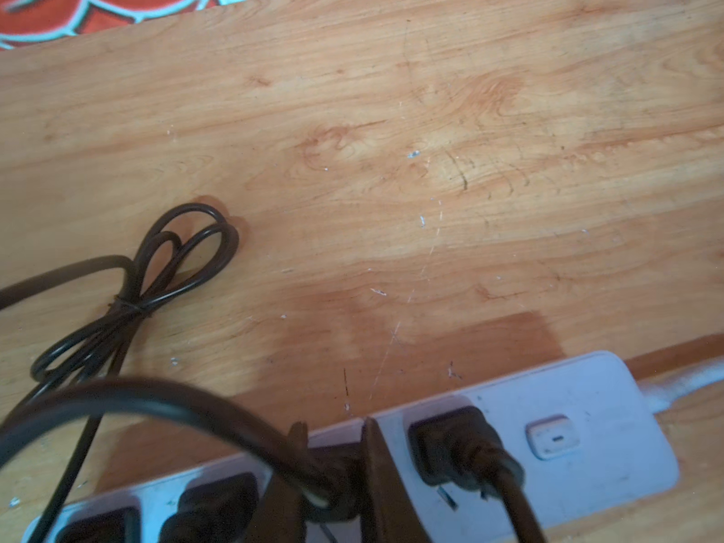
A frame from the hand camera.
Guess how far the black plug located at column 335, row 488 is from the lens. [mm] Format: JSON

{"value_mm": 69}

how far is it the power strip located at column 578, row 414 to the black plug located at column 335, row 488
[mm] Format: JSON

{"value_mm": 105}

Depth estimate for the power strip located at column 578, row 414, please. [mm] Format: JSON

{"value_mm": 126}

